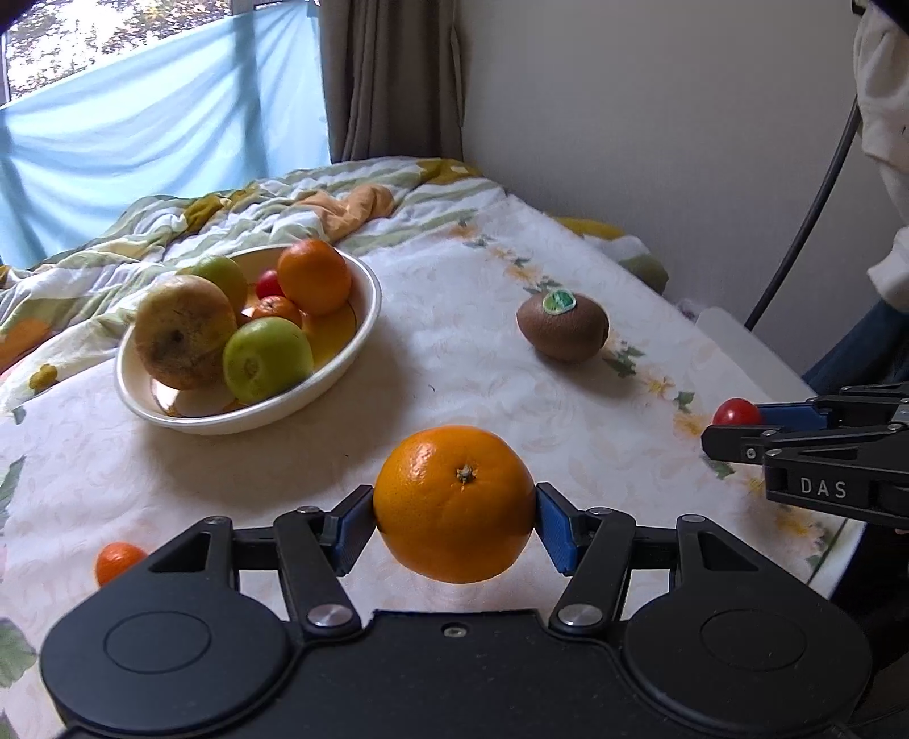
how wide would u say the kiwi at (563, 328) is
Use m.
=> 0.056 m
how wide would u say the orange at (455, 503) is
Use m.
=> 0.051 m
how far is the orange at (455, 503) from the kiwi at (563, 328) in real life
Use m.
=> 0.160 m
What depth does the camera see the bowl at (341, 370) at in m?
=> 0.231 m
